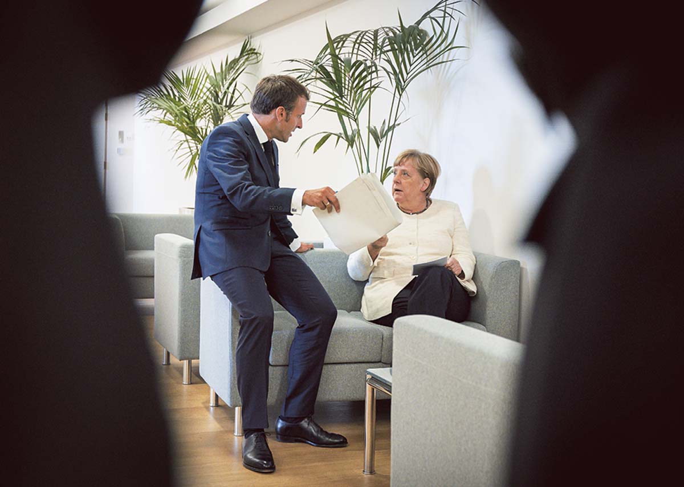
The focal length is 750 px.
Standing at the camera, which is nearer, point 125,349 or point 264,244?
point 125,349

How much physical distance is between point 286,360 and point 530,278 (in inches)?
100

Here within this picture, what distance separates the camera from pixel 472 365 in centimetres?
115

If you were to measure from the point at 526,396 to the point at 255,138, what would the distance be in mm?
2411

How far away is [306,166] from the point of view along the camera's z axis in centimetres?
570

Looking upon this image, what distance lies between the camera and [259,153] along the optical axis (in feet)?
8.57

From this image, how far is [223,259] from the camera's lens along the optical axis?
8.39 feet

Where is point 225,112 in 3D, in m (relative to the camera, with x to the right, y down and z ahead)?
(-0.92, -1.03, 5.87)

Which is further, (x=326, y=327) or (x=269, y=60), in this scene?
(x=269, y=60)

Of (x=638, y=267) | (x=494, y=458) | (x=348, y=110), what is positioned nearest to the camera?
(x=638, y=267)

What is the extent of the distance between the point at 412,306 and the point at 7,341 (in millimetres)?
2747

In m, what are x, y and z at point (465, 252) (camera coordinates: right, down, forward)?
(0.53, 0.04, 3.21)

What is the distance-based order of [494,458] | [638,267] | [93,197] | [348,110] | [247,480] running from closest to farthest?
[93,197]
[638,267]
[494,458]
[247,480]
[348,110]

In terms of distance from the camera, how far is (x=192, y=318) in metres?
3.46

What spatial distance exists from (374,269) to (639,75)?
2.97m

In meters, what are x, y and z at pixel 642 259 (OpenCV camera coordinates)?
(0.12, 0.01, 0.29)

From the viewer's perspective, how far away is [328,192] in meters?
2.26

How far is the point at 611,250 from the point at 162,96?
0.58ft

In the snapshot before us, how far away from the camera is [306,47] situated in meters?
5.30

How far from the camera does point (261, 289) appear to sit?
263 centimetres

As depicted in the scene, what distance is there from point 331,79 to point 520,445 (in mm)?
3578

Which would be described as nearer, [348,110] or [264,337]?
[264,337]

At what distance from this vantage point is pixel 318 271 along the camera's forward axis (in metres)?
3.38
